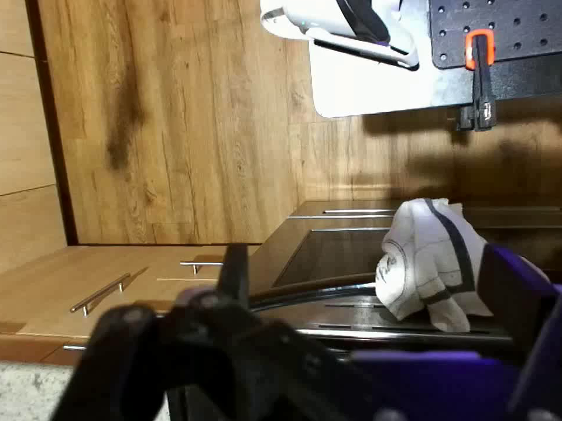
At what distance from the camera does pixel column 126, row 189 appear? Use a full sentence.
Answer: The estimated depth of pixel column 126, row 189 from the camera is 60.5 inches.
At what distance from the camera does pixel column 554, row 312 appear? Use a full sentence.
Answer: The estimated depth of pixel column 554, row 312 from the camera is 4.3 inches.
At what distance from the camera does pixel column 180, row 24 appear? Use a full sentence.
Answer: The estimated depth of pixel column 180, row 24 from the camera is 53.8 inches.
